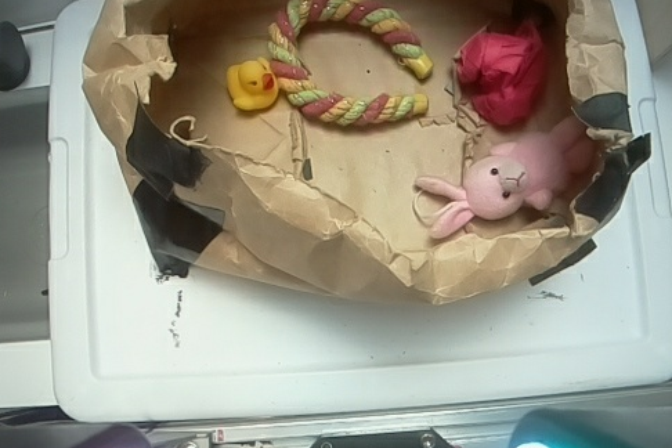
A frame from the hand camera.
the duck at column 250, row 85 - width: 3.2 cm
the duck at column 250, row 85 observed depth: 27.5 cm
